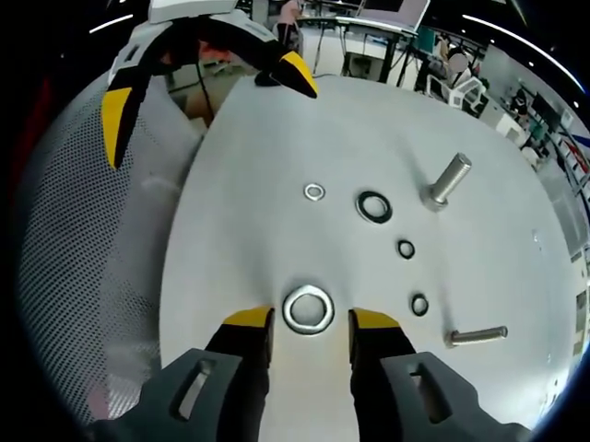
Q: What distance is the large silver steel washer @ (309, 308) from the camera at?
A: About 13 centimetres.
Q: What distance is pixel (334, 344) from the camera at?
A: About 11 centimetres.
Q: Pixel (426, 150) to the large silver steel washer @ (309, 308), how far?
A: About 26 centimetres.
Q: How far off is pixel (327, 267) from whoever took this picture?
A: About 14 centimetres.
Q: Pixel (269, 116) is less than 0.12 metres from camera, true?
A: No.
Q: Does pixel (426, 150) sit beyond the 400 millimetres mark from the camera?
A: No.
